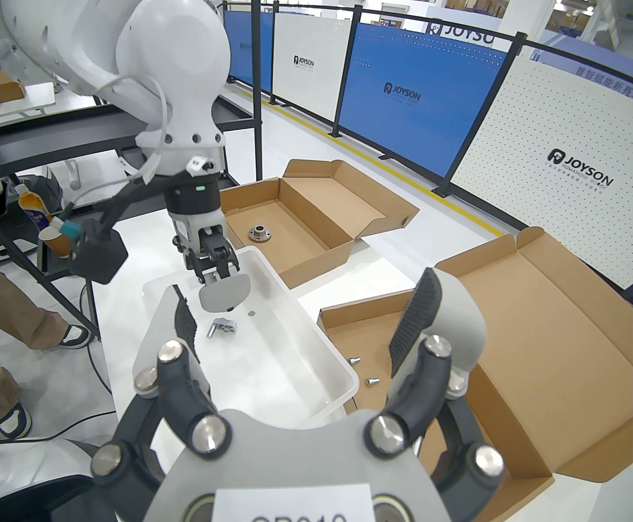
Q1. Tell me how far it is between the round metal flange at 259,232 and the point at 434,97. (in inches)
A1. approx 79.1 inches

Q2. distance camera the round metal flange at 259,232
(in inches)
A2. Depth: 22.1 inches.

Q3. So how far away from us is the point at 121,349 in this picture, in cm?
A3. Close to 37.4 centimeters.

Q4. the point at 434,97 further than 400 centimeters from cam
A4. No.

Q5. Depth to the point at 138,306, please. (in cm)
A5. Roughly 42.7 centimeters.

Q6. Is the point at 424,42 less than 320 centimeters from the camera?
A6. Yes.

